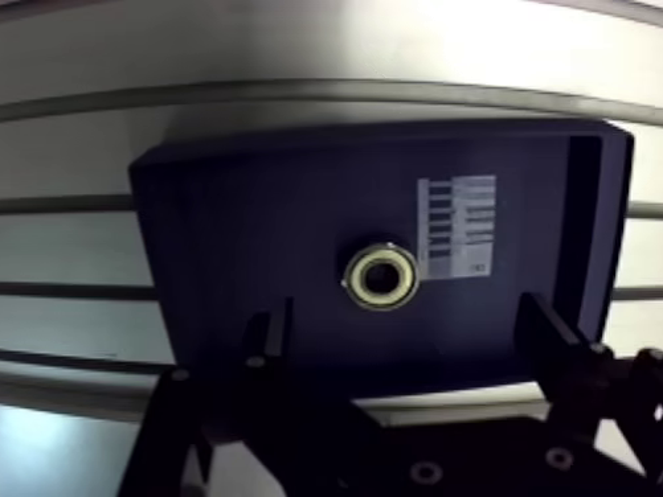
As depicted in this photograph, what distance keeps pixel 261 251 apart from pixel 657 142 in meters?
0.205

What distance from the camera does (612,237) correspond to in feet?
0.671

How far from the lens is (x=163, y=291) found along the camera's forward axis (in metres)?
0.214

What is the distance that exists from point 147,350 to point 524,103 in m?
0.231

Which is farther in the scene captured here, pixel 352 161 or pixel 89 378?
pixel 89 378

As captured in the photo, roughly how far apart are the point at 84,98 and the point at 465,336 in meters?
0.220

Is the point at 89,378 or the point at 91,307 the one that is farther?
the point at 89,378

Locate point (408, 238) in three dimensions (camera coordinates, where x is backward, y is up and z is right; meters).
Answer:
(-0.228, 0.004, 0.035)

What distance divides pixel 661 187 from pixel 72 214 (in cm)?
30.1

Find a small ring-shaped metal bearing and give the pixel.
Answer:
[380, 278]

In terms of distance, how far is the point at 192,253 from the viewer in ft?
0.748

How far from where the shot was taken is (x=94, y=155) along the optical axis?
0.217 metres

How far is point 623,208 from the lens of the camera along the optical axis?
196 millimetres

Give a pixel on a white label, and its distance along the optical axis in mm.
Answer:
(455, 228), 226 mm

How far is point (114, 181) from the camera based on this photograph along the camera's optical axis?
0.223m

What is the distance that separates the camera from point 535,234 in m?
0.227

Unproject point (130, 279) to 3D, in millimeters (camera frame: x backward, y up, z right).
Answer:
(-244, -16, -102)

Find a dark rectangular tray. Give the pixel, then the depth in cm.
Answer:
(238, 212), 22.3 cm

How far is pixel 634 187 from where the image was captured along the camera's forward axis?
22.3cm

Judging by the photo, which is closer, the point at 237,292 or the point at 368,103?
the point at 368,103
